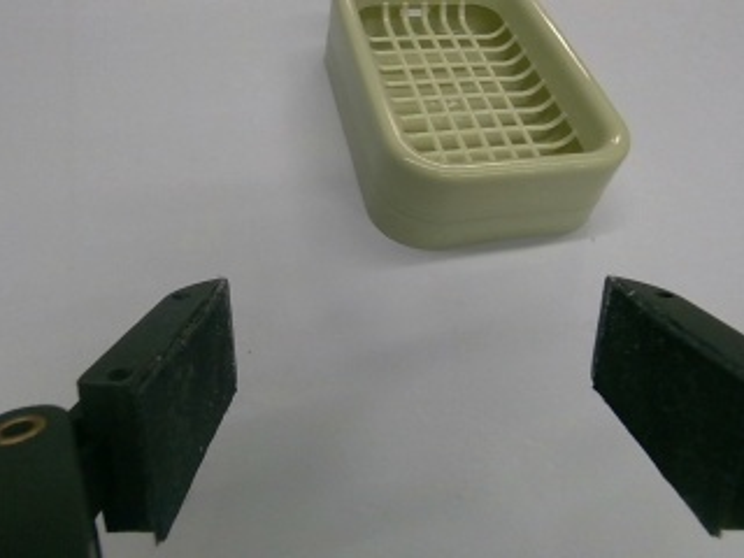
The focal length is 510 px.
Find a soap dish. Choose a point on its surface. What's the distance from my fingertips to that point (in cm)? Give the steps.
Where the fingertips would meet: pixel (405, 312), depth ≈ 11.4 cm
Soap dish: pixel (487, 136), depth ≈ 18.3 cm
Forward = object depth - fingertip depth = 18.3 - 11.4 = 6.9 cm
Right of the fingertips ≈ 3.5 cm
Down from the fingertips ≈ -6.0 cm
Straight-line distance = √(forward² + right² + down²) = √(6.9² + 3.5² + (-6.0)²) = 9.8 cm
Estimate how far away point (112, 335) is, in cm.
14.4
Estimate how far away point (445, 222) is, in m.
0.162
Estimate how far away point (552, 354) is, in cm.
15.4
